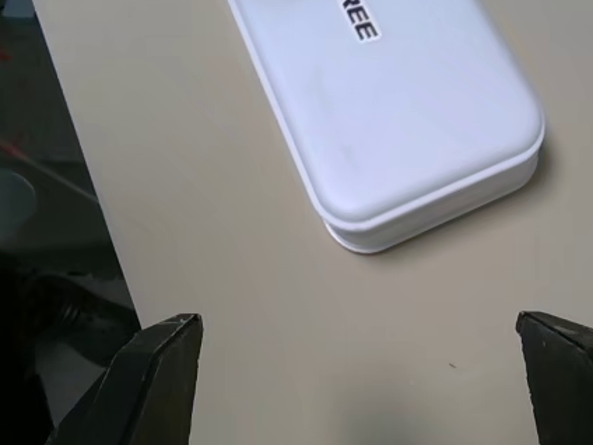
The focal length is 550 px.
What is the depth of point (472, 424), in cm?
18.8
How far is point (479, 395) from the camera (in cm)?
19.0
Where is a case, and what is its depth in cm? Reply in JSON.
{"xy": [396, 100], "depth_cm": 19.8}
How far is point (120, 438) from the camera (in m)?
0.080
